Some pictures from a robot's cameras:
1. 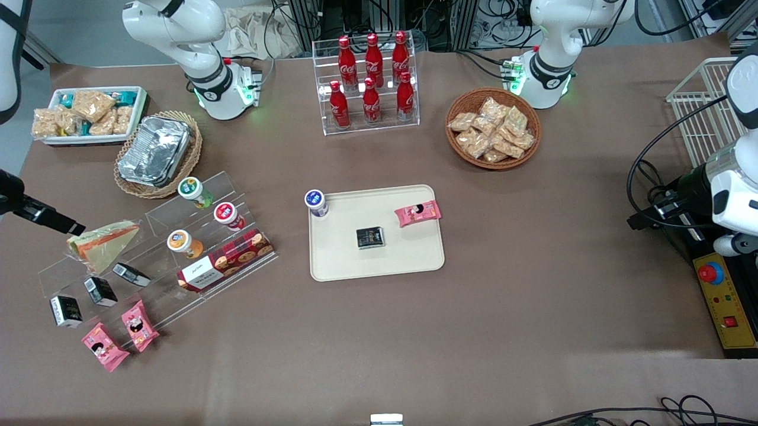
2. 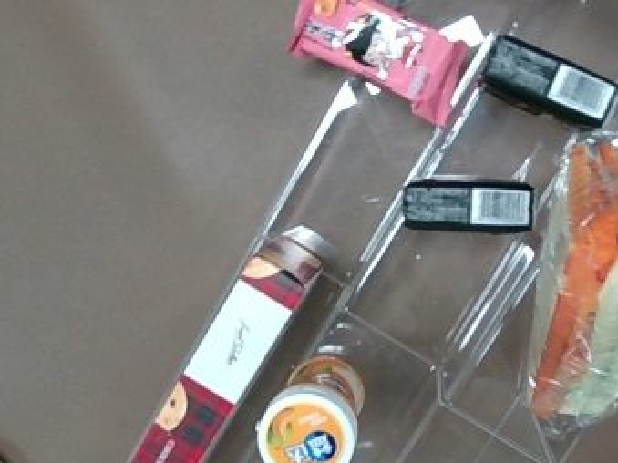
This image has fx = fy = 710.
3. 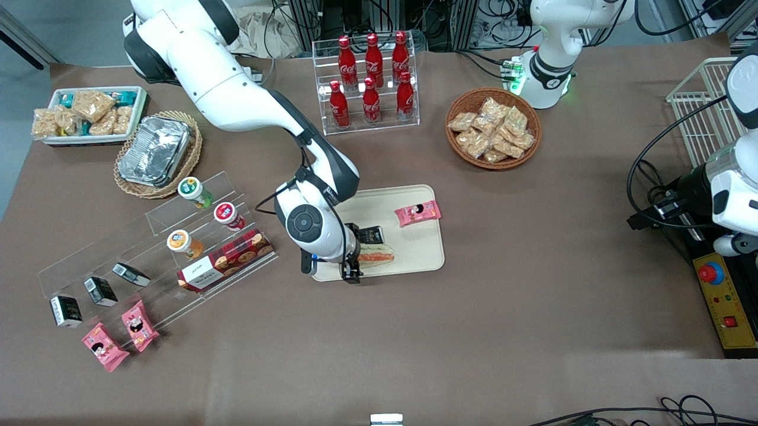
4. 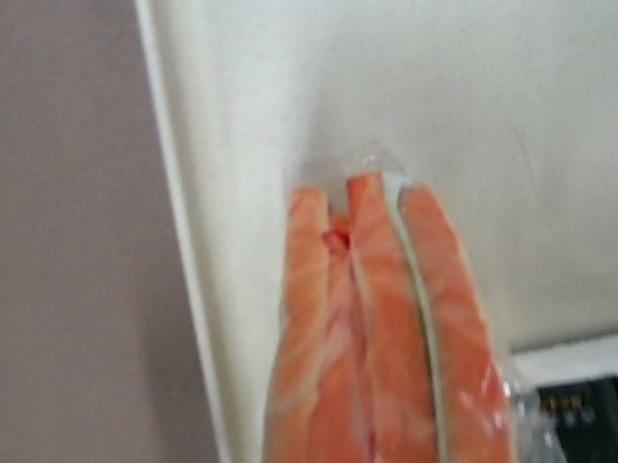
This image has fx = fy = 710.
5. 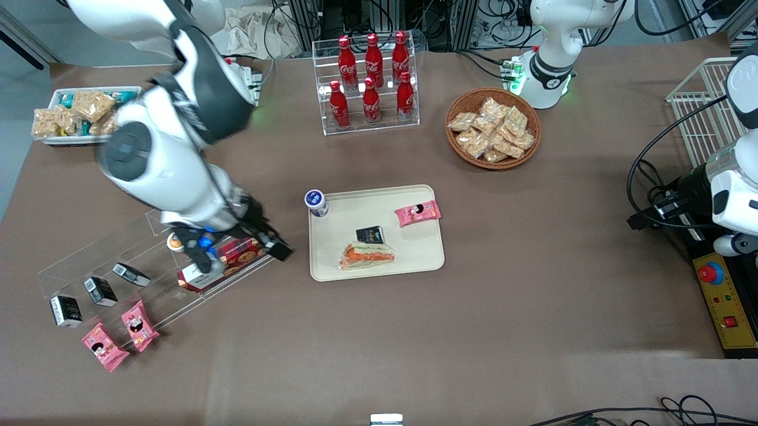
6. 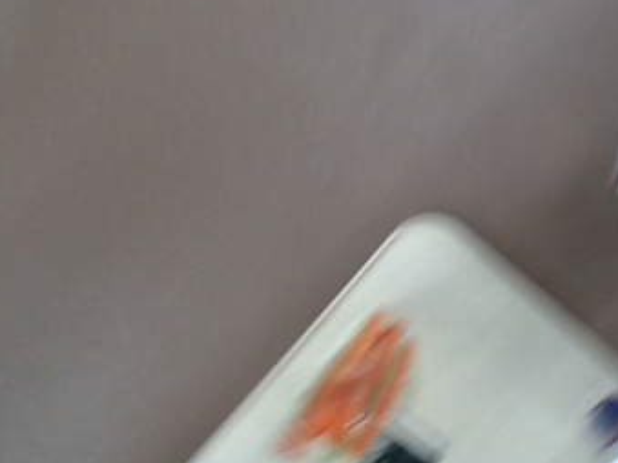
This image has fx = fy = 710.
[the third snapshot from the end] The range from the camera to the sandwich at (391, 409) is 5.2 inches.
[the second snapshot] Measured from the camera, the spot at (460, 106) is 20.4 inches away.
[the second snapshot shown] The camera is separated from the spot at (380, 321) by 21.6 inches.
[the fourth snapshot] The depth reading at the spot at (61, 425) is 8.8 inches.
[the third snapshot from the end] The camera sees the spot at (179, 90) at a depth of 7.5 inches.
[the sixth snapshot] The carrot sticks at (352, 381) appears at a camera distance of 20.8 inches.
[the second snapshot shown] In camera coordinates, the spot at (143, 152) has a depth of 22.6 inches.
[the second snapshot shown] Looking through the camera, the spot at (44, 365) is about 23.9 inches away.
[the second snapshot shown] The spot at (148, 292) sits 23.0 inches from the camera.
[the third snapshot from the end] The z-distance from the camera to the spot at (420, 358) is 5.3 inches.
